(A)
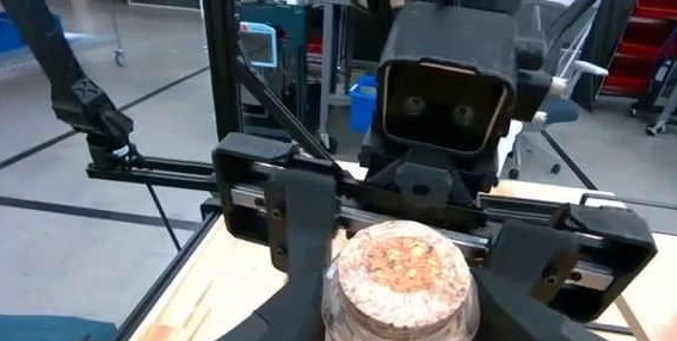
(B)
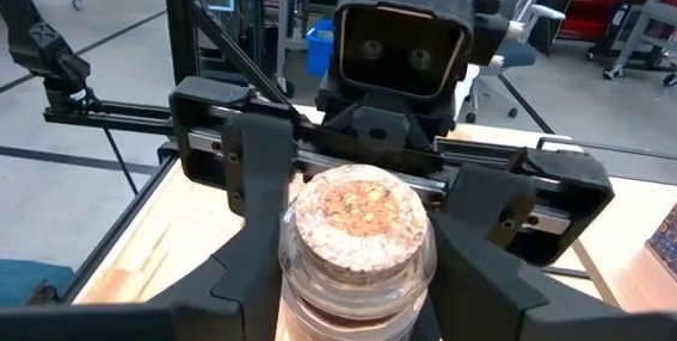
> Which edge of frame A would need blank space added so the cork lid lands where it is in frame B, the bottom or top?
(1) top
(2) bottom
2
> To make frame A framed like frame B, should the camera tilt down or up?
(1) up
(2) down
2
